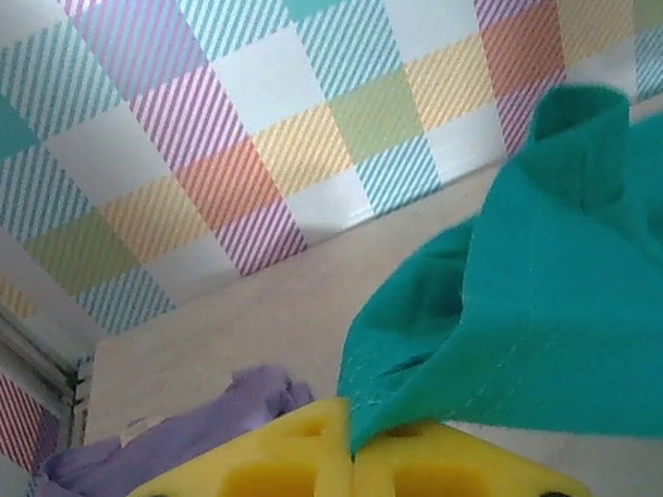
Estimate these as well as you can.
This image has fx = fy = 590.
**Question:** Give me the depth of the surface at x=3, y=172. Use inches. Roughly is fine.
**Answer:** 22 in

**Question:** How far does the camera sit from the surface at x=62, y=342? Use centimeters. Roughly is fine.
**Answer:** 71 cm

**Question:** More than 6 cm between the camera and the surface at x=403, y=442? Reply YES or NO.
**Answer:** YES

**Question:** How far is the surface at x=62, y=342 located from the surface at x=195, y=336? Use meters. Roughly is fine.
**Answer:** 0.17 m

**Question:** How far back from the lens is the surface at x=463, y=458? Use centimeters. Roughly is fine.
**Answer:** 7 cm

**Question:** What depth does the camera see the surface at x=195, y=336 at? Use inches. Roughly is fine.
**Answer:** 26 in

